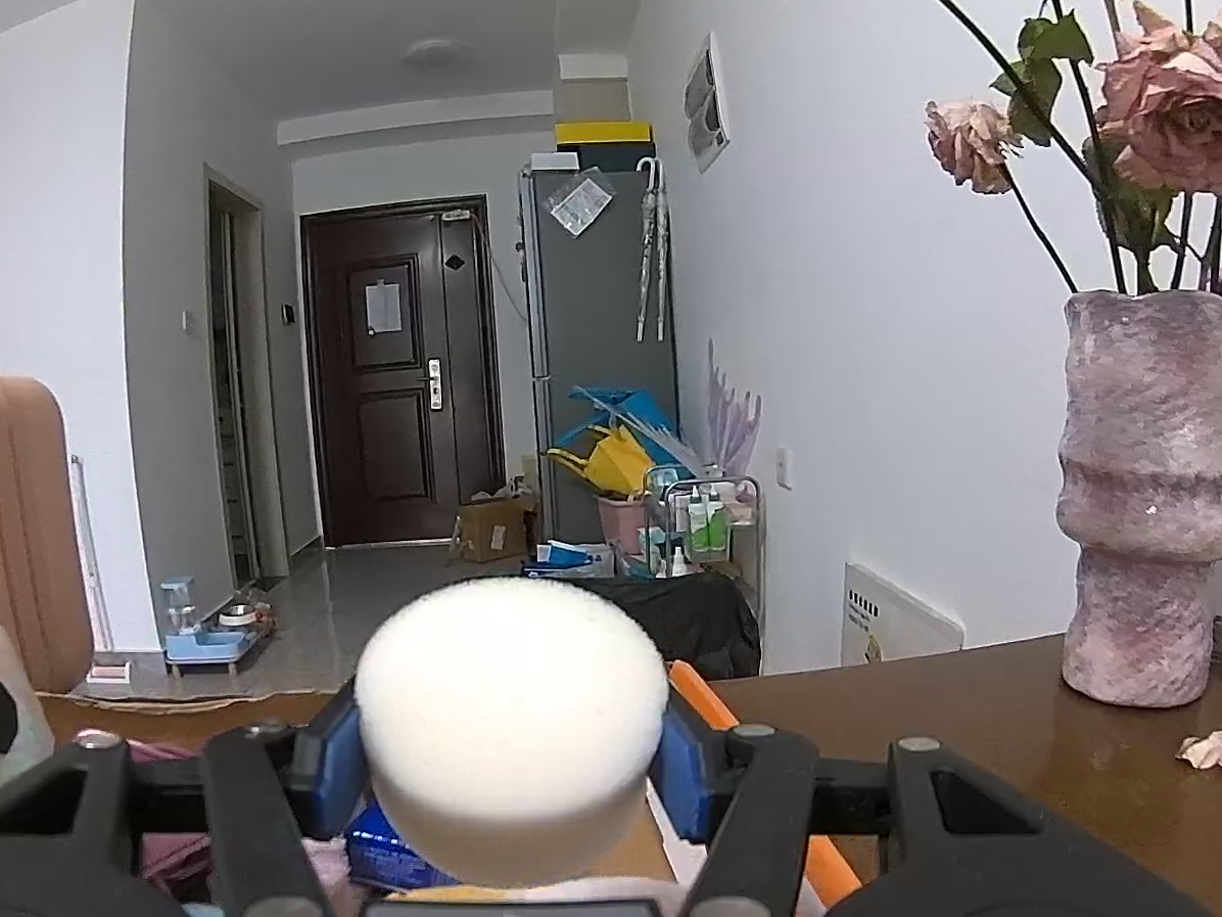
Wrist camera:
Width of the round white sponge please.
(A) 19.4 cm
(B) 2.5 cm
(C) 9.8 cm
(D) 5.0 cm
(D)
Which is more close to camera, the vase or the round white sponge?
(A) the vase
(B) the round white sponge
(B)
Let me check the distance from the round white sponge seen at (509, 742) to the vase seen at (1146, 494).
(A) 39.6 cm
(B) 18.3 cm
(A)
